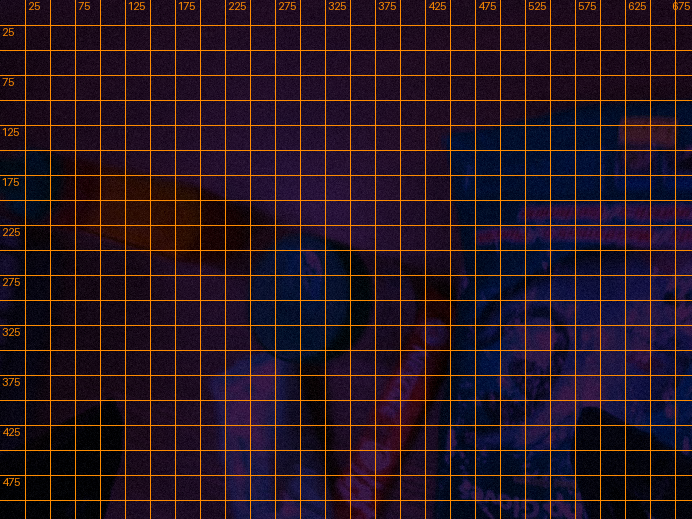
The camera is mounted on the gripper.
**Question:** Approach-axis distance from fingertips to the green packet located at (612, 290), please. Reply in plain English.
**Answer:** The remaining forward travel before the fingers are even with the green packet located at (612, 290) is 4.0 inches.

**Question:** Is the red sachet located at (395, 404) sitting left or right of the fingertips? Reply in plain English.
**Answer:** In the photo, the red sachet located at (395, 404) is found to the right of the gripper.

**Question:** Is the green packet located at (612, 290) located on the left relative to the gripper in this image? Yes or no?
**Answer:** No.

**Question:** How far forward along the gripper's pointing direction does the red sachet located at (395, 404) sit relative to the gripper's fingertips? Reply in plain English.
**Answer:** The axial distance from the jaws to the red sachet located at (395, 404) is 5.6 inches.

